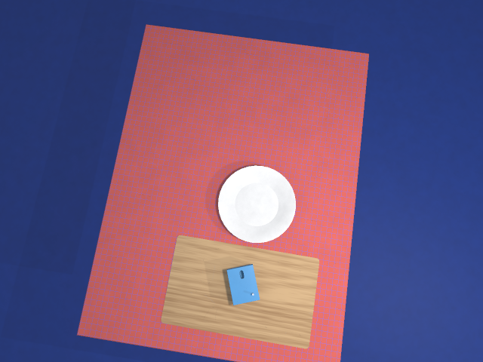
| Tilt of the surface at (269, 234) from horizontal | 24 deg |
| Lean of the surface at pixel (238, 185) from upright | 69 deg |
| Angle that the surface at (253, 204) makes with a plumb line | 90 deg |
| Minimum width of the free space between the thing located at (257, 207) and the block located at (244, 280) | 5.8 cm |
